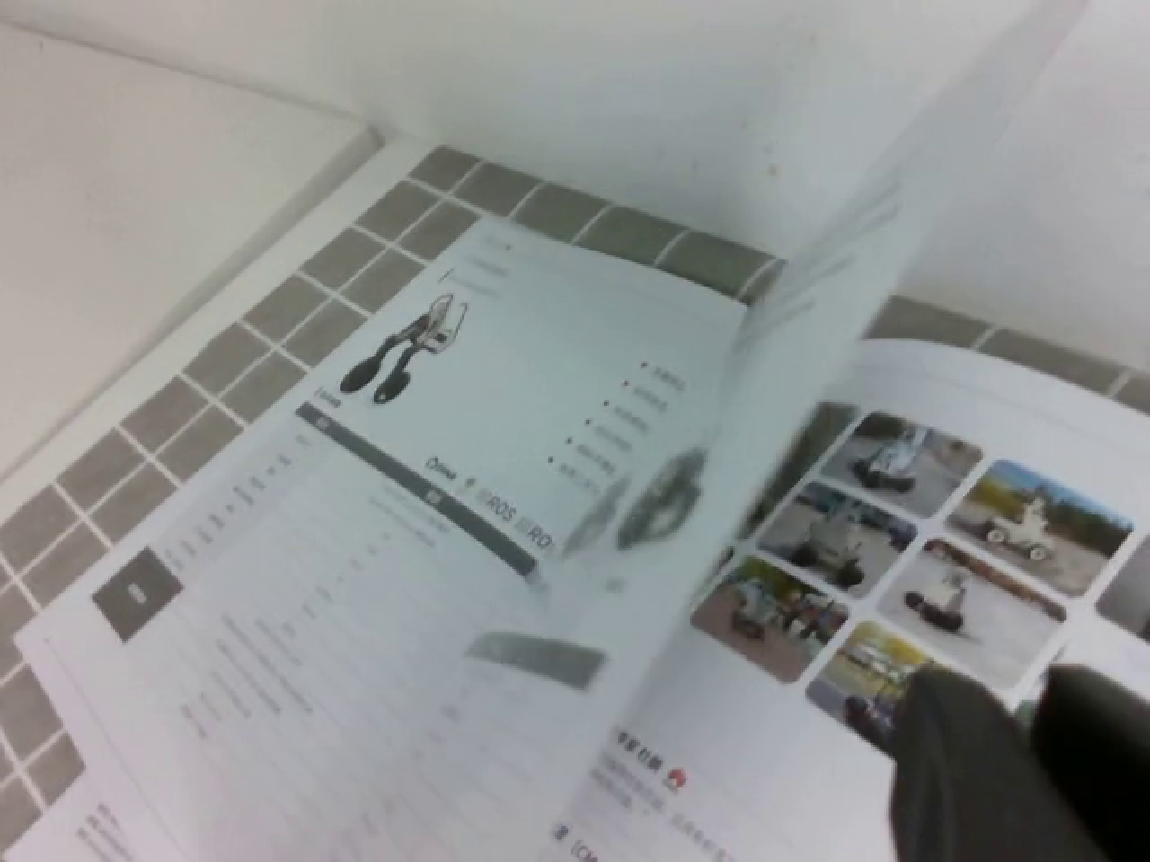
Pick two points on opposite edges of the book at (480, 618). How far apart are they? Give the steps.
Real span ≈ 36.6 cm
Edge pixels: (90, 769), (1074, 389)
Span in pixels = √((1074 − 90)² + (769 − 389)²) = 1055 px
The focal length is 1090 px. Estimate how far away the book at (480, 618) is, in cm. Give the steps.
Distance from the camera = focal length × real span ÷ span in pixels = 1090 × 36.6 ÷ 1055 = 37.8 cm
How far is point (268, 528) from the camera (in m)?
0.443
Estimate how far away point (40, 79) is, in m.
0.822
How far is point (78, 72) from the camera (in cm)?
80.6
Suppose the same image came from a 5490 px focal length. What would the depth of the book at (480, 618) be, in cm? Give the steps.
Distance from the camera = focal length × real span ÷ span in pixels = 5490 × 36.6 ÷ 1055 = 190.5 cm
